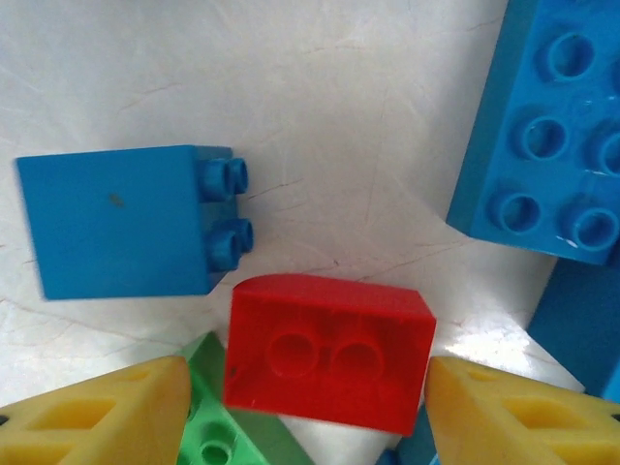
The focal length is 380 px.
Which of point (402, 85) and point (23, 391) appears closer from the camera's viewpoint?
point (402, 85)

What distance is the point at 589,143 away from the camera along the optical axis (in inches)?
3.14

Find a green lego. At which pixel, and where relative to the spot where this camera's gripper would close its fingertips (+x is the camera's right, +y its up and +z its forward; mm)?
[218,426], offset (-24, -16, 8)

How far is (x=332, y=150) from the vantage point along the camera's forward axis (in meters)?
0.103

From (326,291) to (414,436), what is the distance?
0.057m

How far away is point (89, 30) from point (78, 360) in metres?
0.100

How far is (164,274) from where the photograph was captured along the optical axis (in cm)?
8.0

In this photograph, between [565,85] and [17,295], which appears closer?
[565,85]

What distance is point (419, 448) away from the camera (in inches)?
4.23

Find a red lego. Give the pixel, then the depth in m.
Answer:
[329, 354], 0.087 m

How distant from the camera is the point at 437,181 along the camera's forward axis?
0.338ft

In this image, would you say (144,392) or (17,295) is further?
(17,295)

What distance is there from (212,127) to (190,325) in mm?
60

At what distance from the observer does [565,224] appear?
8.3 cm

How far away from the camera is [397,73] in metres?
0.098

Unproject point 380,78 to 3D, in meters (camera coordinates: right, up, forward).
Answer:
(0.020, 0.040, 0.099)

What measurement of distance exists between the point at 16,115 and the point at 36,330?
0.219ft

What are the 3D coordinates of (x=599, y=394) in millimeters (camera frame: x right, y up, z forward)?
(64, -35, 81)

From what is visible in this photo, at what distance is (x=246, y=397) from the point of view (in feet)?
0.294

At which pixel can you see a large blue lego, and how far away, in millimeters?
[552,136], 80 millimeters
